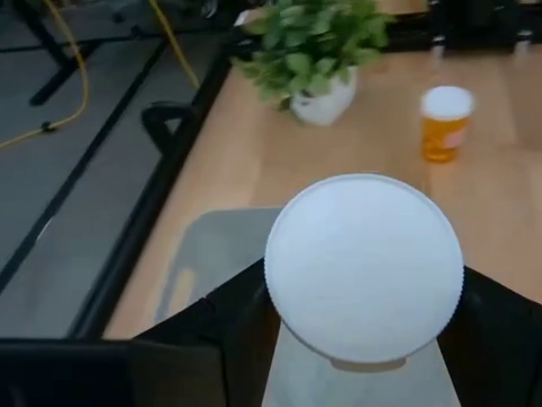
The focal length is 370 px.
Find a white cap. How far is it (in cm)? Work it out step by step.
Pixel: (364, 258)
Edges: (265, 268), (462, 268)
Apparent size = 462 − 265 = 197 px
Physical size ≈ 4.4 cm
Distance from the camera = focal length × physical size ÷ apparent size = 370 × 4.4 ÷ 197 = 8.3 cm
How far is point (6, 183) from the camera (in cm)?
179.0
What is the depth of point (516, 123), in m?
0.398
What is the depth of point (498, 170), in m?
0.363
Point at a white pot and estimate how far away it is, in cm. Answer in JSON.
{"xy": [321, 109], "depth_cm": 40.6}
